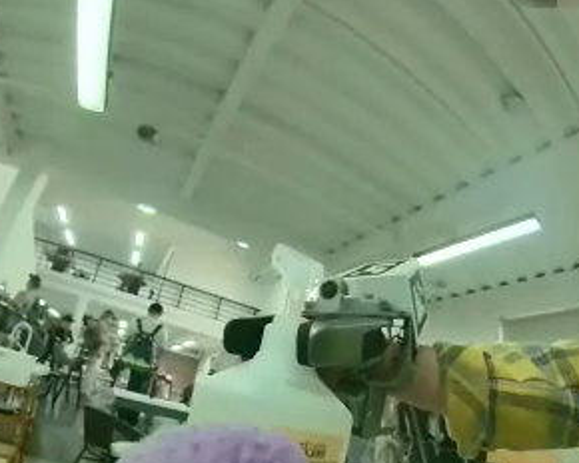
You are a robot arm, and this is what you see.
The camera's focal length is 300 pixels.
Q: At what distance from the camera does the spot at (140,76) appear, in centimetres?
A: Roughly 210.7cm from the viewpoint.
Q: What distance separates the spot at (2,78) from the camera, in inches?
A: Estimated at 67.9in.
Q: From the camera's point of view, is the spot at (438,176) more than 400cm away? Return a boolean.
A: False
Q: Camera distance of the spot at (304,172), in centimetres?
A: The camera is 290.2cm from the spot at (304,172).
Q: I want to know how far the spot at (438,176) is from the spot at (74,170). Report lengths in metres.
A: It comes to 3.335m.
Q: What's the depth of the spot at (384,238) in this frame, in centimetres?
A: It's roughly 337.7cm from the lens.
